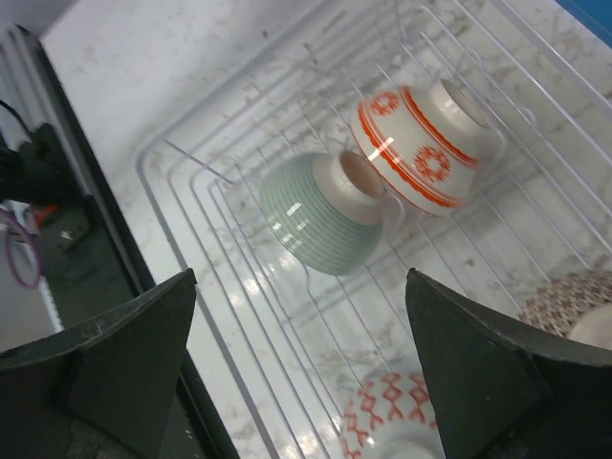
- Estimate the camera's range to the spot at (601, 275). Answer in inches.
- 10.7 inches
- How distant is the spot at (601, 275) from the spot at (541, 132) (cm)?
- 13.8 centimeters
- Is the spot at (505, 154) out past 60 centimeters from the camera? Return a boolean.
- false
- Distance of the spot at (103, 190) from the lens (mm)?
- 497 millimeters
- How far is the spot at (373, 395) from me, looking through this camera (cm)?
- 29.9 centimeters
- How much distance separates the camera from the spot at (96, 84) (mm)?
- 533 millimeters
